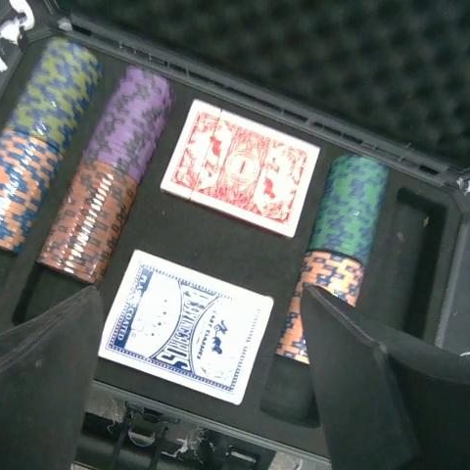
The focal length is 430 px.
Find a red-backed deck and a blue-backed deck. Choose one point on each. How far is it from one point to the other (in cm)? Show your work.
Red-backed deck: at (240, 169), depth ≈ 27.4 cm
Blue-backed deck: at (187, 325), depth ≈ 25.2 cm
Offset across the image ≈ 10.1 cm
Depth offset = 27.4 - 25.2 = 2.2 cm
Distance = √(offset across the image² + depth offset²) = √(10.1² + 2.2²) = 10.3 cm
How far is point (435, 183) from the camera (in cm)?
30.1
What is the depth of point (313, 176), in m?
0.288
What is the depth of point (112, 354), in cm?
24.4
